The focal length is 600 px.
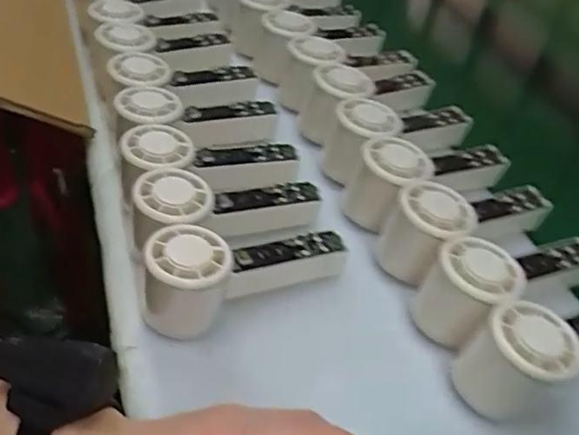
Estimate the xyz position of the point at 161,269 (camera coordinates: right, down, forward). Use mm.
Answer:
(-79, 32, 365)

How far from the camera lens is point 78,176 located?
41.56 inches

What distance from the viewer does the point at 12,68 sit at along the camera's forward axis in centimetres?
66.4

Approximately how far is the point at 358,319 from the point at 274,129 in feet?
0.659

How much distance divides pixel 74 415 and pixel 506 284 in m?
0.279

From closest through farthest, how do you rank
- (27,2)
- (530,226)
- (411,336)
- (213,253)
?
1. (213,253)
2. (411,336)
3. (530,226)
4. (27,2)

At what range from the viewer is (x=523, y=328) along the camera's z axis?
372mm

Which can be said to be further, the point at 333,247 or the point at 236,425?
the point at 333,247

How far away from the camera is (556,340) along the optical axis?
373mm

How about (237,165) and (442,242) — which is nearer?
(442,242)

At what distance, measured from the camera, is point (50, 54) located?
0.662 meters

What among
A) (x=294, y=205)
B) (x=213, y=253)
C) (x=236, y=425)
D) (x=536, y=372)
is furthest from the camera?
(x=294, y=205)

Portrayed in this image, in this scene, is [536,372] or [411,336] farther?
[411,336]

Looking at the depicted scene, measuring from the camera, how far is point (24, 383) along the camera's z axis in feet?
0.968

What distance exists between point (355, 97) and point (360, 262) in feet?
0.495

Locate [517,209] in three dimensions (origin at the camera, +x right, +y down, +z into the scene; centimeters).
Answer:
(17.9, -0.5, 50.0)

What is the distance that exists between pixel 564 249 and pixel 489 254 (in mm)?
92

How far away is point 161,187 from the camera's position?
425 millimetres

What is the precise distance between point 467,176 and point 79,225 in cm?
80.9

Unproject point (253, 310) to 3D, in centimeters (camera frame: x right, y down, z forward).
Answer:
(-2.6, 6.7, 43.0)

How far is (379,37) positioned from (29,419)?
0.550 m

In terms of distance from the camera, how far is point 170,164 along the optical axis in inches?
17.75

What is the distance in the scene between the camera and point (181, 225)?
40.3 cm
